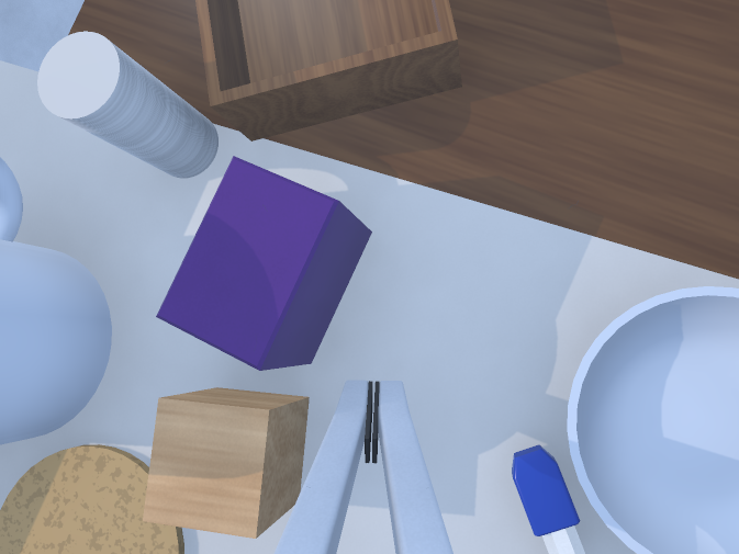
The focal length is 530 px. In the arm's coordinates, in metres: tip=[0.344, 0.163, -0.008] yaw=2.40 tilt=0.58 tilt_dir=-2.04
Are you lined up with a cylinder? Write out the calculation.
Cylinder: pixel (125, 105)
Spot straight below the gripper: (384, 387)
Gap right in the picture ~ -0.079 m
Gap up in the picture ~ 0.096 m
Picture right, in the arm's axes = (cos(yaw), sin(yaw)) = (cos(2.40), sin(2.40)) = (-0.737, 0.675)
Picture up, in the arm's axes = (-sin(yaw), cos(yaw)) = (-0.675, -0.737)
Move = gap right * picture right + gap up * picture up = -0.079 * (-0.737, 0.675) + 0.096 * (-0.675, -0.737) = (-0.007, -0.124) m
Target = tip + move = (0.344, 0.163) + (-0.007, -0.124) = (0.337, 0.039) m
Length of the move = sqrt((-0.007)**2 + (-0.124)**2) = 0.124 m
Lined up (within 0.02 m)? 0.124 >= 0.02, so no
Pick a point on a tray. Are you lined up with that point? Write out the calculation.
Tray: pixel (318, 30)
Spot straight below the gripper: (384, 387)
Gap right in the picture ~ -0.030 m
Gap up in the picture ~ 0.153 m
Picture right, in the arm's axes = (cos(yaw), sin(yaw)) = (cos(2.40), sin(2.40)) = (-0.737, 0.675)
Picture up, in the arm's axes = (-sin(yaw), cos(yaw)) = (-0.675, -0.737)
Move = gap right * picture right + gap up * picture up = -0.030 * (-0.737, 0.675) + 0.153 * (-0.675, -0.737) = (-0.081, -0.133) m
Target = tip + move = (0.344, 0.163) + (-0.081, -0.133) = (0.263, 0.030) m
Length of the move = sqrt((-0.081)**2 + (-0.133)**2) = 0.156 m
Lined up (within 0.02 m)? 0.156 >= 0.02, so no
